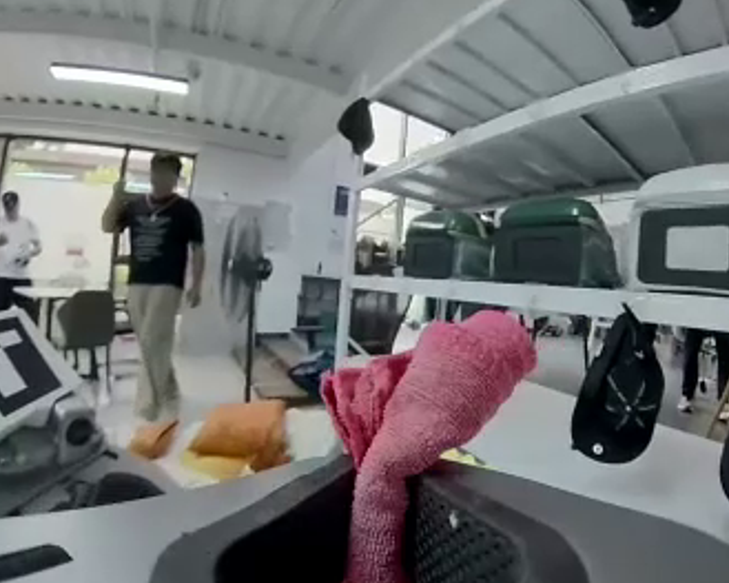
distance camera to the spot at pixel (426, 103) - 1.396 metres
distance camera to the spot at pixel (395, 171) - 1.169 metres
distance camera to the spot at pixel (559, 154) - 0.881 metres
